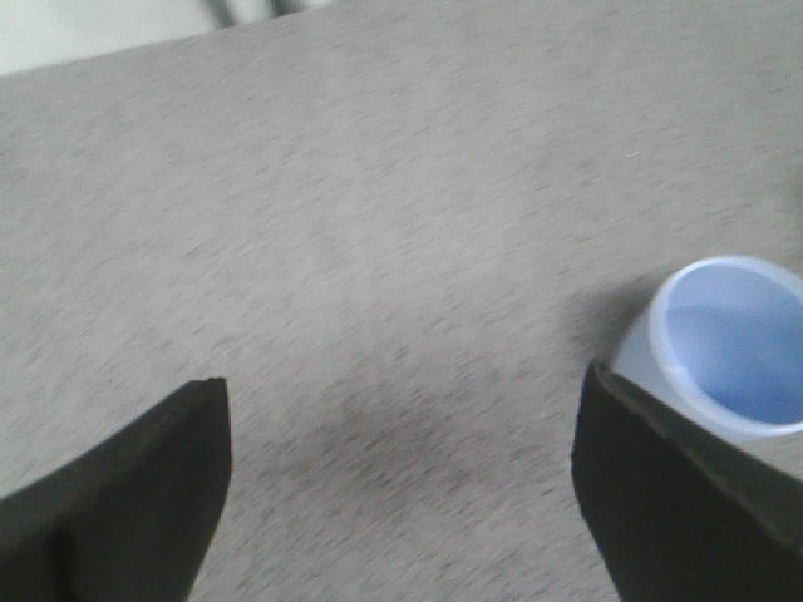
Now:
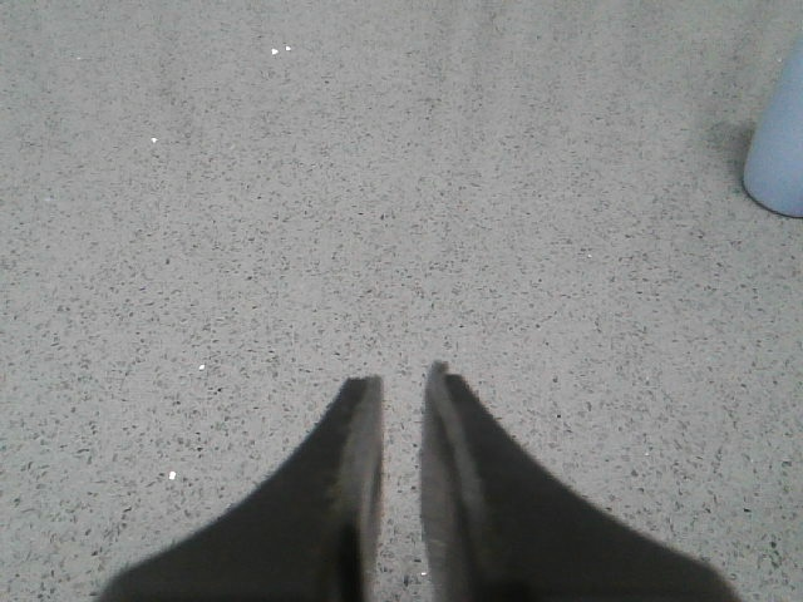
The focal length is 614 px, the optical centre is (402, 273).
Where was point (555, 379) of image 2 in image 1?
out of view
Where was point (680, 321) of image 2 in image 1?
out of view
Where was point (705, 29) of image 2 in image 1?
[550, 115]
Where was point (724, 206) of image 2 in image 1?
hidden
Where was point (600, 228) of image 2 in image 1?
[454, 527]
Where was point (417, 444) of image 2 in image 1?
out of view
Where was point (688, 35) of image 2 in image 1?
[530, 133]
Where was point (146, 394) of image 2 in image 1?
out of view
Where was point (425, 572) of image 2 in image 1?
out of view
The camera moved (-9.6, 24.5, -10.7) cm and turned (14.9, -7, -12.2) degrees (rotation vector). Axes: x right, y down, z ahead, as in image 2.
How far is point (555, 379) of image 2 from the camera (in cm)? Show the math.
In image 1: out of view, so can't triangulate
Estimated depth ≈ 31.1 cm
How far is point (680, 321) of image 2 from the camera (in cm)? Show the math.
In image 1: out of view, so can't triangulate
Estimated depth ≈ 33.7 cm
